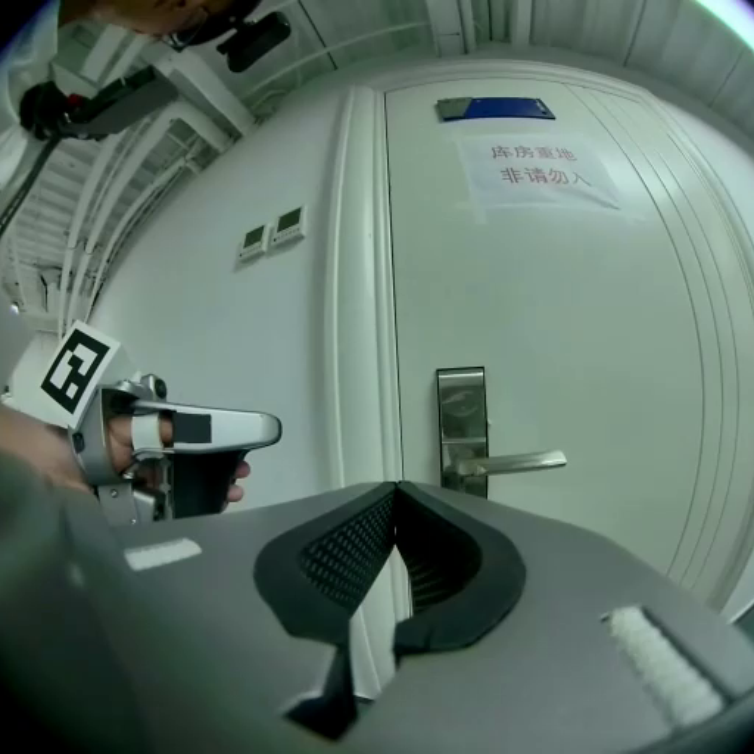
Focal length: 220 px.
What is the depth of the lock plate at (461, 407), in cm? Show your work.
Physical span: about 6.9 cm
Edges: (440, 434), (488, 431)
Span in the image = sqrt((488 - 440)^2 + (434 - 431)^2) = 48 px
Depth = focal length * physical span / span in the image = 220 * 6.9 / 48 = 31.6 cm
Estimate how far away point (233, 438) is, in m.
0.13
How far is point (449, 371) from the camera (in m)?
0.32
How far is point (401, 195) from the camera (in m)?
0.35
